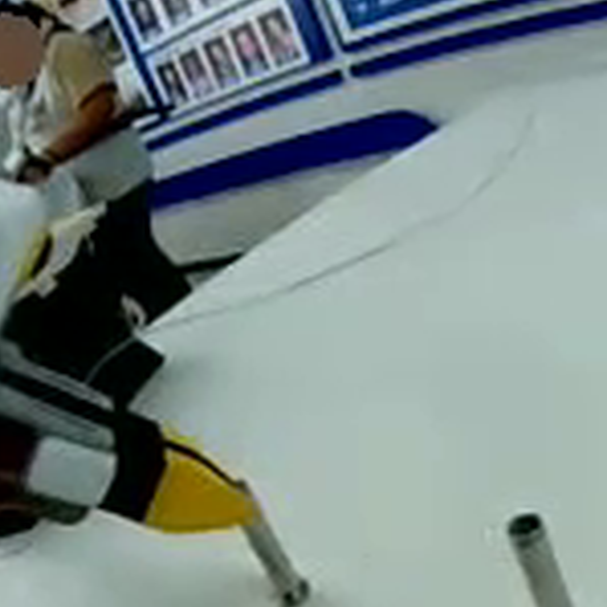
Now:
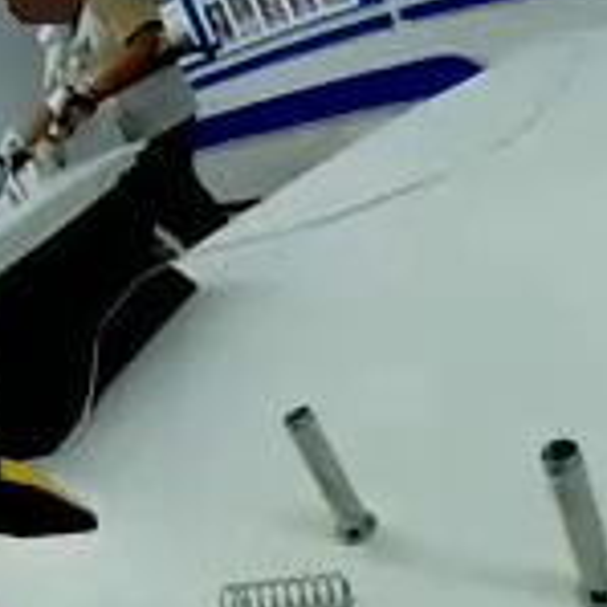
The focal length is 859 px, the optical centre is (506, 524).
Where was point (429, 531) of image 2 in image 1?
[403, 601]
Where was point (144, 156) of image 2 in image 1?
[103, 220]
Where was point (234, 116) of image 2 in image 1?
[189, 176]
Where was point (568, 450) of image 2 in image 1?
[533, 524]
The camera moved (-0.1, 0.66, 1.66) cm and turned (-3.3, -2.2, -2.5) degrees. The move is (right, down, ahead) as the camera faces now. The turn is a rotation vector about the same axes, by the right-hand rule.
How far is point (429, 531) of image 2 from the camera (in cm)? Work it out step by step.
Match in image 1: (403, 601)
Lens distortion: small
With the camera's turn undone = (403, 601) rotated by (3.3, 2.2, 2.5) degrees = (434, 547)
Parallax in y = 547 - 531 = 16 px
Pixels from centre = 547 - 524 = 23 px
Depth = (focal length * move down - pixels from centre * move ahead) / parallax = (859 * 0.66 - 23 * 1.66) / 16 = (566.94 - 38.18) / 16 = 528.76 / 16 = 33.0 cm
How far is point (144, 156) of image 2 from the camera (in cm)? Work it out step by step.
Match in image 1: (103, 220)
Lens distortion: too large to triangulate
Depth by eye ~ 214.8 cm
